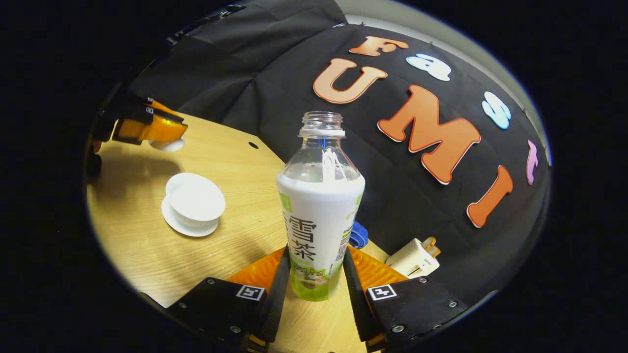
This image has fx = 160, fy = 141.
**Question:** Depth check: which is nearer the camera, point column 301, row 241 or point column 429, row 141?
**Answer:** point column 301, row 241

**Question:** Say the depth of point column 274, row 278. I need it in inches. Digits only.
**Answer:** 3.3

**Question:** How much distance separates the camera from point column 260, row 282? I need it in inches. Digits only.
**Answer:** 3.0

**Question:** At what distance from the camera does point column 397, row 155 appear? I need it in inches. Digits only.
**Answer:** 20.8

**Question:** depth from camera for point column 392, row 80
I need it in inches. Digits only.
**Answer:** 19.3

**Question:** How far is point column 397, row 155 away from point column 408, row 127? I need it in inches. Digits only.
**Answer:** 5.4

